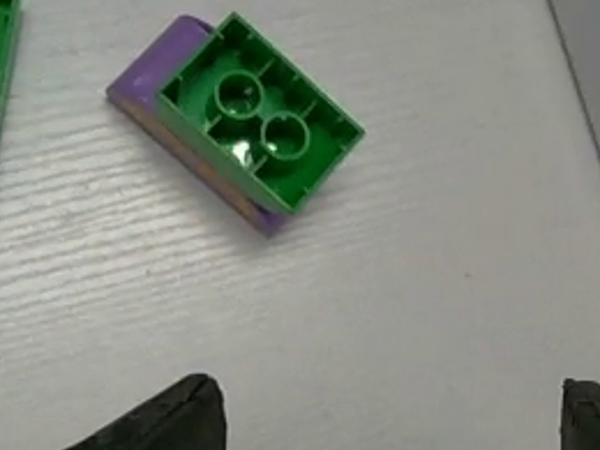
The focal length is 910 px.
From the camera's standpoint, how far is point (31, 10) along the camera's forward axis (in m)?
0.281

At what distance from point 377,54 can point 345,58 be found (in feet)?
0.036

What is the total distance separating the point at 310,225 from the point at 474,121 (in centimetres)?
6.7

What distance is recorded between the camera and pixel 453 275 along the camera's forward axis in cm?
29.3

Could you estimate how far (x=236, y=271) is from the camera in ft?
0.919

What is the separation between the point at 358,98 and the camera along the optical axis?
29.7 centimetres

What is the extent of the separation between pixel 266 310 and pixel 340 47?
0.088 metres

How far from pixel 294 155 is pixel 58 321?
84 mm

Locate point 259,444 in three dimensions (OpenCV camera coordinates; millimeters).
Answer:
(-12, 66, 273)

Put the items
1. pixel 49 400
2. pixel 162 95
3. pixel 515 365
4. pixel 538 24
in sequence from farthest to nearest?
pixel 538 24
pixel 515 365
pixel 49 400
pixel 162 95

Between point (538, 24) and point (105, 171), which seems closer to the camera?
point (105, 171)

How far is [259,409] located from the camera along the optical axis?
0.274m

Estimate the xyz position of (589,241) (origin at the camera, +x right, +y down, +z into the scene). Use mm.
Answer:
(100, 5, 305)

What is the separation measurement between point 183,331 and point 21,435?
0.053 m

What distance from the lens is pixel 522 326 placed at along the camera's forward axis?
0.296m

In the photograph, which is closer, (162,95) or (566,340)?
(162,95)

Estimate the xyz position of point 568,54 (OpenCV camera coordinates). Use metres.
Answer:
(0.094, -0.059, 0.311)

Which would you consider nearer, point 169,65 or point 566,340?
point 169,65

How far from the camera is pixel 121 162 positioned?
10.97 inches

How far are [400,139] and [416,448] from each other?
0.328 ft

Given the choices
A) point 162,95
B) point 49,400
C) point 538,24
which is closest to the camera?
point 162,95

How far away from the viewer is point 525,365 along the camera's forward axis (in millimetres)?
293

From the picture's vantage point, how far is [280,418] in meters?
0.275
